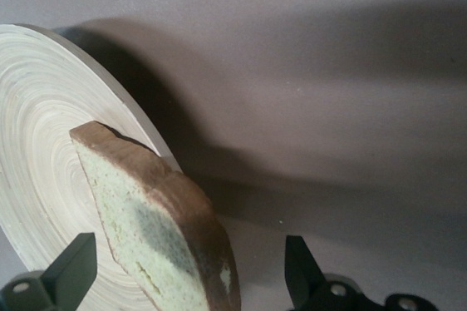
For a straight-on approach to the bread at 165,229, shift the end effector 0.5 in left and 0.5 in up.
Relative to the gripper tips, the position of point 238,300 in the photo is lower.
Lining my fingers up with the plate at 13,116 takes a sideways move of 6.8 in left.
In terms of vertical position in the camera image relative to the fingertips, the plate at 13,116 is further up.
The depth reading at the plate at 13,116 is 11.6 in.
